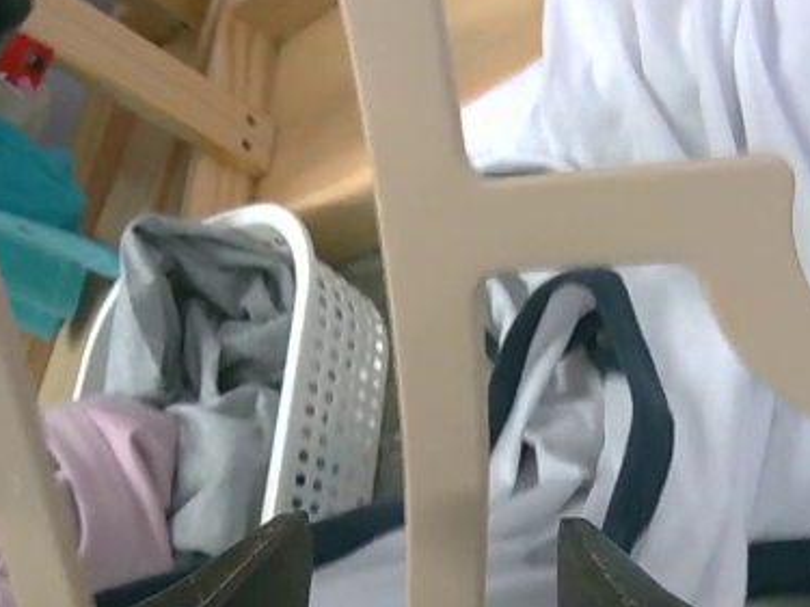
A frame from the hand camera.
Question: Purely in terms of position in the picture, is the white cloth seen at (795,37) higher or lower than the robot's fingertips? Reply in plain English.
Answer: The white cloth seen at (795,37) is higher in the picture.

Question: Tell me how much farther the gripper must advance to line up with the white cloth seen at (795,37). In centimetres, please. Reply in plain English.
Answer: Looking down the gripper's axis, the fingertips are behind the white cloth seen at (795,37) by 22.4 centimetres.

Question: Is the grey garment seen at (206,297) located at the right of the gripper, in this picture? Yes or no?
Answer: no

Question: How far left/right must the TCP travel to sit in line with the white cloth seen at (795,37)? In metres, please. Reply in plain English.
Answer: The sideways correction needed to align the end effector with the white cloth seen at (795,37) is 0.125 metres to the right.

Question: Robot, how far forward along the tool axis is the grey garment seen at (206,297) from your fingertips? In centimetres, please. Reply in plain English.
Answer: Depth-wise, along the approach, the grey garment seen at (206,297) lies in front of the fingers by 29.5 centimetres.

